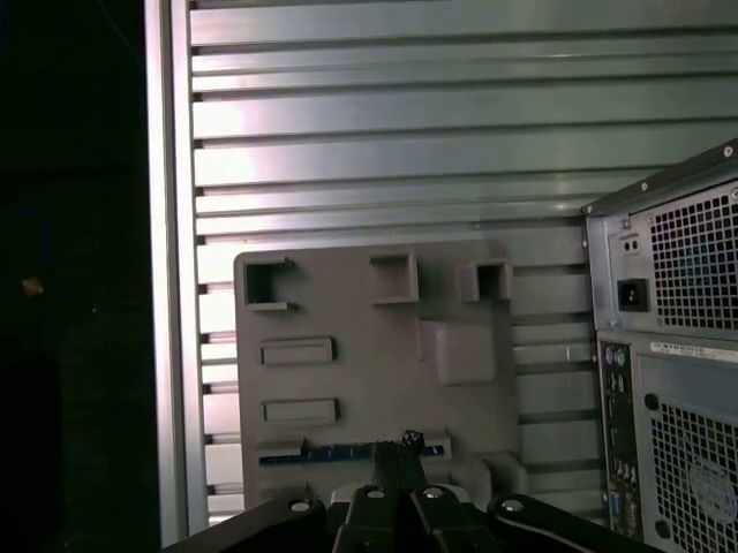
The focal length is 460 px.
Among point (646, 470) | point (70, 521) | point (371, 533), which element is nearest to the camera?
point (371, 533)

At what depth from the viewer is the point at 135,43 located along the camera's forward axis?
1.229 metres

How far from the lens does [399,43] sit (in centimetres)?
38.1

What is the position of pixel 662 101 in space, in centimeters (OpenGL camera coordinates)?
(24.9, 15.3, -38.1)

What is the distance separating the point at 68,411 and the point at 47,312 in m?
0.261

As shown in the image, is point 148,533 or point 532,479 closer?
point 532,479

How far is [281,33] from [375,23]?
7.9 centimetres

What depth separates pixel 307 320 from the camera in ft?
1.180

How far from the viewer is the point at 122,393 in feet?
3.790

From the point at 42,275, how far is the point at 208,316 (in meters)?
1.086

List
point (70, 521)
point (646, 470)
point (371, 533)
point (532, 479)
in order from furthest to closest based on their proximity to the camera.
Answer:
point (70, 521) → point (532, 479) → point (646, 470) → point (371, 533)

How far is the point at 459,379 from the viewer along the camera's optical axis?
22.2cm

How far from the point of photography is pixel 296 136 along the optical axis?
37.6 cm

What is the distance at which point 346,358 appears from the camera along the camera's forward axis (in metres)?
0.358

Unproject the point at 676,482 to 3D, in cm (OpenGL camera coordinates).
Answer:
(18.9, -12.2, -27.6)

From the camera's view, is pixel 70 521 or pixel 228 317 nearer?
pixel 228 317

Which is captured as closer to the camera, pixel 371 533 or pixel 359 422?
pixel 371 533

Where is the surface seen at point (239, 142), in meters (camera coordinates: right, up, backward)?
(-0.105, 0.116, -0.375)

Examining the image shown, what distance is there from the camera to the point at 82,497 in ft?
3.729

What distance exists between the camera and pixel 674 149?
1.244ft

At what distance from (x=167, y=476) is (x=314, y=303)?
179mm

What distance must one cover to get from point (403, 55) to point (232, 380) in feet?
0.988

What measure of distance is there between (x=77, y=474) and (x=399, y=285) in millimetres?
1188
